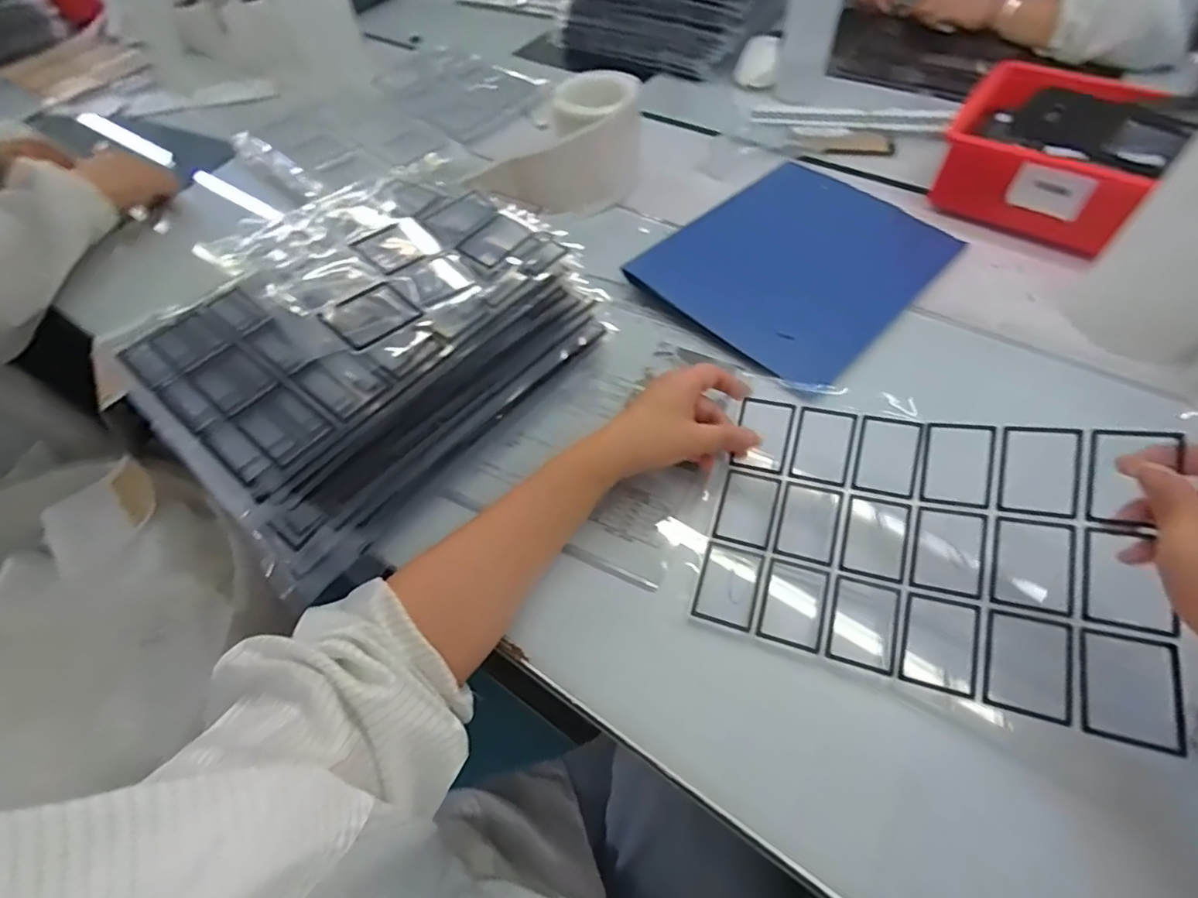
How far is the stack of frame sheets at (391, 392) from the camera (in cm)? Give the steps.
Edge pixels: (212, 495), (521, 210)
Real size ≈ 34.9 cm
Size in pixels = √((521 - 212)² + (495 - 210)²) = 420 px
Focal length ≈ 550 px
Distance from the camera = focal length × real size / size in pixels = 550 × 34.9 / 420 = 45.7 cm
